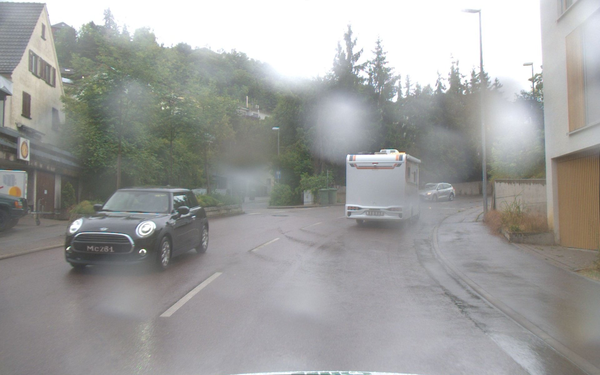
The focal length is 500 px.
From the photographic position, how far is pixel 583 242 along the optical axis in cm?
1244

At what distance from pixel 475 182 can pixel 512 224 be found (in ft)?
134

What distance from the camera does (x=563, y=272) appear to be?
29.2 feet

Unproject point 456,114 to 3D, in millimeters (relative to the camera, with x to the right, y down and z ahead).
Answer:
(16051, -7039, 53337)

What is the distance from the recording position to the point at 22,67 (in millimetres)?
32200

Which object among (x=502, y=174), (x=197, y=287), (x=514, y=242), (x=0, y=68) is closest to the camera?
(x=197, y=287)

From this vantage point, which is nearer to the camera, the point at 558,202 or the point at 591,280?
the point at 591,280

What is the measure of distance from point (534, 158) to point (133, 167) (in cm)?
2596

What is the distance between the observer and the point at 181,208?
9508mm

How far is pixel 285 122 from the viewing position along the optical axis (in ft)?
194

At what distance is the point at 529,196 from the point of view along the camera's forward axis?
52.8 ft

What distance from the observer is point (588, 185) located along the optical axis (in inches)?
478

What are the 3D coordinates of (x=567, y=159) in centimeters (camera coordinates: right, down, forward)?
(684, -61, 1314)

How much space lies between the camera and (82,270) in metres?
8.12

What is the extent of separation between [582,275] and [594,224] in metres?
3.85

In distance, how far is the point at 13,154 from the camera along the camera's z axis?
1003 inches

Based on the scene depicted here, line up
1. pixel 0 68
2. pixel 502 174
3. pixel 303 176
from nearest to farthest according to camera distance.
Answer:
pixel 502 174 < pixel 0 68 < pixel 303 176

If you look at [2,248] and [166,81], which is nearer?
[2,248]

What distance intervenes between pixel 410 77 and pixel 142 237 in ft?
144

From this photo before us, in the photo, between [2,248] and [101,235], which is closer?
[101,235]

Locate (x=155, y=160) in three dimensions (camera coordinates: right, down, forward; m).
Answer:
(-11.70, -1.79, 39.46)

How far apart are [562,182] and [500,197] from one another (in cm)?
562

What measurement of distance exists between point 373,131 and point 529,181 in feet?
76.6
